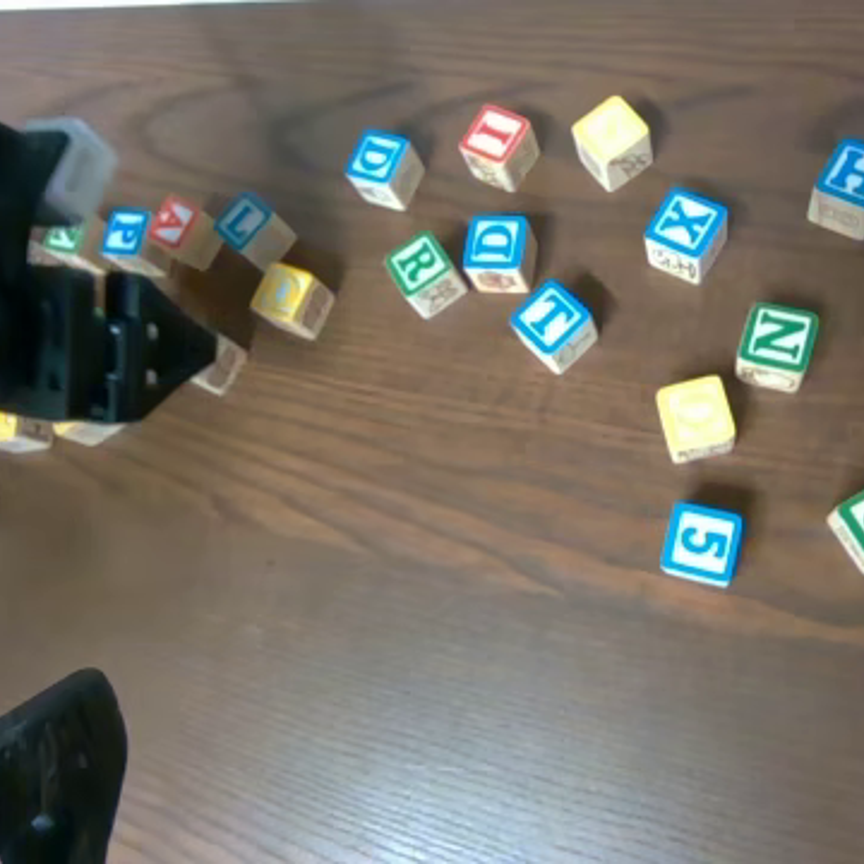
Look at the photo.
If this photo were printed on thin paper and viewed from the front, which side would the blue-lettered cube at (862, 169) be on, right or left?
Answer:
right
Rejecting the object shown higher in the frame, which of the blue-lettered cube at (862, 169) or the yellow cube at (692, 399) would be chosen?
Answer:
the yellow cube
Should a centred tool travel towards or away from the right side of the frame to grab the yellow cube at (692, 399)?
Answer:
towards
Seen from the wrist camera, if the arm fetches the blue-lettered cube at (862, 169) and brings it back to the gripper's starting point, is the trip out a move to the left?
Answer:
no
